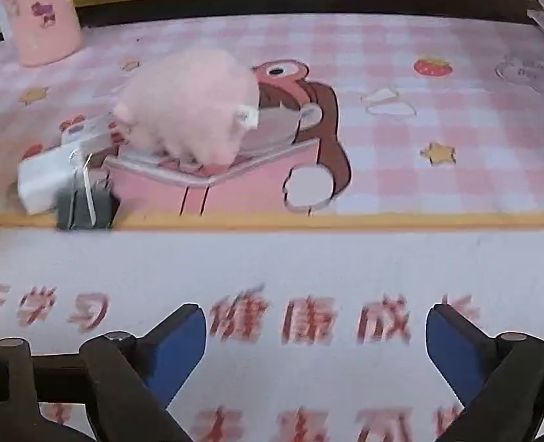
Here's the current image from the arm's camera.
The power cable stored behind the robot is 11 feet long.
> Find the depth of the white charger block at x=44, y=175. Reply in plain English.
It's 30.6 centimeters away.
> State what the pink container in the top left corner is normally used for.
holding or storing things
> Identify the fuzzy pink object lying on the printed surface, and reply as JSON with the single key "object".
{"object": "plush toy"}
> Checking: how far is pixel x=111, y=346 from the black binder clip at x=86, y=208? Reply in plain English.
~22.7 centimeters
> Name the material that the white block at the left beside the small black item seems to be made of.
plastic
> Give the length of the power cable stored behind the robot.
11 feet
